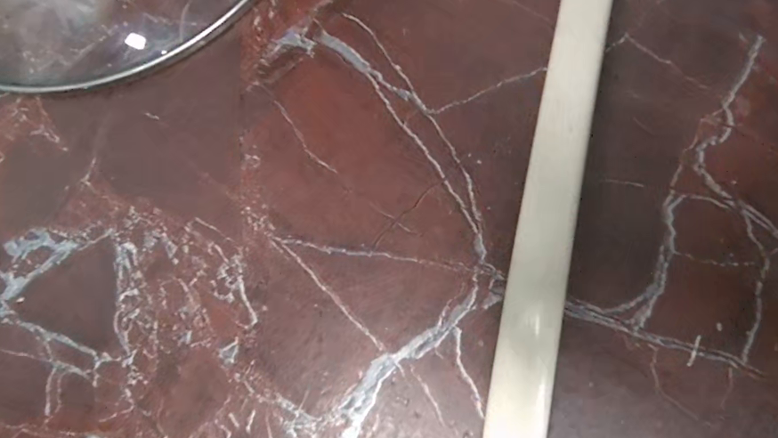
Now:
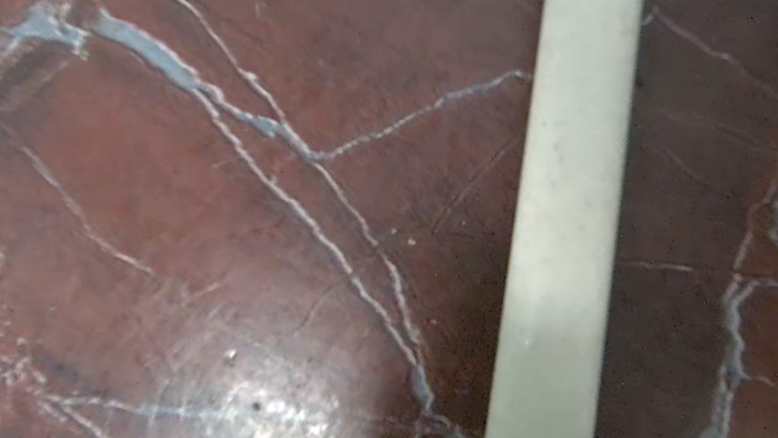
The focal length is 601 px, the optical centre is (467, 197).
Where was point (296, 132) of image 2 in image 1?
[420, 98]
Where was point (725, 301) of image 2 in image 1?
[664, 206]
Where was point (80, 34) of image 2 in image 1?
[311, 43]
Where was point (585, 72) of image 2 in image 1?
[576, 63]
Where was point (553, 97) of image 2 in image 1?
[558, 76]
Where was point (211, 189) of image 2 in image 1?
[371, 127]
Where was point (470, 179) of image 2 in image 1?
[514, 127]
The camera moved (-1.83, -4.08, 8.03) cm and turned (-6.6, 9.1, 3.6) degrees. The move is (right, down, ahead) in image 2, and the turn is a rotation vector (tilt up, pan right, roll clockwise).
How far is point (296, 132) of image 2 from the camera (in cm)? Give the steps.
Same point in image 1: (420, 98)
Lens distortion: small
Without the rotation = (420, 98) rotated by (6.6, -9.1, -3.6) degrees = (310, 28)
Disparity in y = 28 - 132 = -104 px
Pixels from centre = 28 - 197 = -169 px
Depth = (focal length * move down - pixels from centre * move ahead) / disparity = (601 * (-4.08) - (-169) * 8.03) / (-104) = (-2452.08 - (-1357.07)) / (-104) = -1095.01 / (-104) = 10.5 cm
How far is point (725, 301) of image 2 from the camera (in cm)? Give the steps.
Same point in image 1: (664, 206)
Lens distortion: small
Without the rotation = (664, 206) rotated by (6.6, -9.1, -3.6) degrees = (562, 128)
Disparity in y = 128 - 301 = -173 px
Pixels from centre = 128 - 197 = -69 px
Depth = (focal length * move down - pixels from centre * move ahead) / disparity = (601 * (-4.08) - (-69) * 8.03) / (-173) = (-2452.08 - (-554.07)) / (-173) = -1898.01 / (-173) = 11.0 cm
